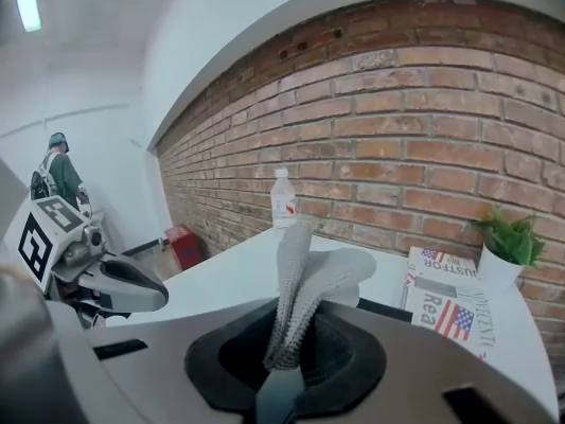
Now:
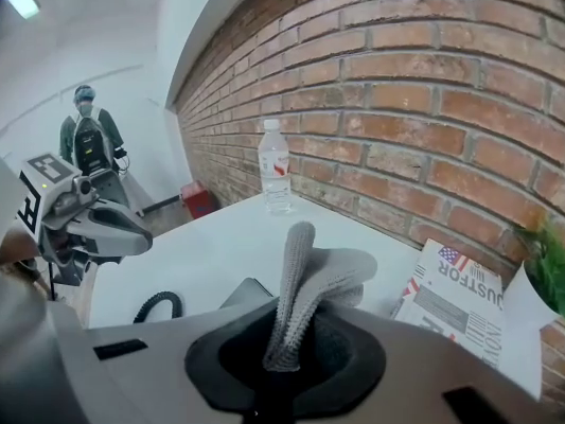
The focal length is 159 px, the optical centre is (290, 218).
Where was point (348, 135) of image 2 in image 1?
[340, 178]
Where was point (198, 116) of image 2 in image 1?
[186, 160]
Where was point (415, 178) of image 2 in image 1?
[393, 204]
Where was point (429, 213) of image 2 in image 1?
[408, 227]
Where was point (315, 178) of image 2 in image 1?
[313, 214]
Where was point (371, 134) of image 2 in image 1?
[358, 176]
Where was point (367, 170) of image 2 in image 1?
[357, 203]
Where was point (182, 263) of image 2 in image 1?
[213, 298]
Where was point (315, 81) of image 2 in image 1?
[311, 137]
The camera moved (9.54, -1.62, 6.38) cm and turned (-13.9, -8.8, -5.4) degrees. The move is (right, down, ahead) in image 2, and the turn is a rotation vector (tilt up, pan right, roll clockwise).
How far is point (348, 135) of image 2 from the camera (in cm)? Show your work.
Match in image 1: (340, 178)
Lens distortion: too large to triangulate
Depth ~ 31.0 cm
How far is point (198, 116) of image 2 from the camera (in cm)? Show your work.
Match in image 1: (186, 160)
Lens distortion: too large to triangulate
Depth ~ 99.4 cm
